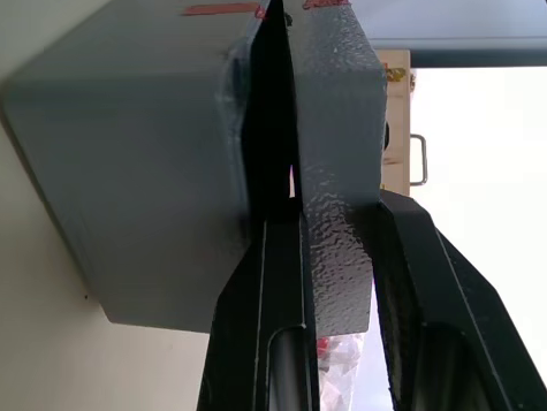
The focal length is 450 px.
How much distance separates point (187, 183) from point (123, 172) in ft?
0.038

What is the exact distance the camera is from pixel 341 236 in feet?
0.310

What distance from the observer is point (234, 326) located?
0.212 ft

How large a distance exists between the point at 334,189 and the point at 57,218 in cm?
5.4

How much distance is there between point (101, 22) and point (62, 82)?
0.111 ft

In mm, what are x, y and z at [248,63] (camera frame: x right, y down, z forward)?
(-5, -27, 86)

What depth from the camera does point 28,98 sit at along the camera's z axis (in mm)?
73

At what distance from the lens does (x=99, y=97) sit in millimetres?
72

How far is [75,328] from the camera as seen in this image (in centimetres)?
10.4

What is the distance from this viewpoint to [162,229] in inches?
3.52

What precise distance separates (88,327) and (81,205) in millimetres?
38

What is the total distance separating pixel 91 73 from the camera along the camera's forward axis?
7.3 centimetres

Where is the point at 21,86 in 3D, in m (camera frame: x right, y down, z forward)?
(-0.042, -0.020, 0.073)

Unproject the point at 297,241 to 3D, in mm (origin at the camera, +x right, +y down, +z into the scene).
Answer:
(4, 6, 80)

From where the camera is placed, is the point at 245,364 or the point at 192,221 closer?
the point at 245,364

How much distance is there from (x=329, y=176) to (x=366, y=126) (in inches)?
0.47

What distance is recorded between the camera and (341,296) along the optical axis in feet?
0.351

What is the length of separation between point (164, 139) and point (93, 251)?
3.3 cm

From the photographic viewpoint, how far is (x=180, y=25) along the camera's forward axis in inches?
3.66

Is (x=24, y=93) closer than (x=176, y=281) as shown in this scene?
Yes
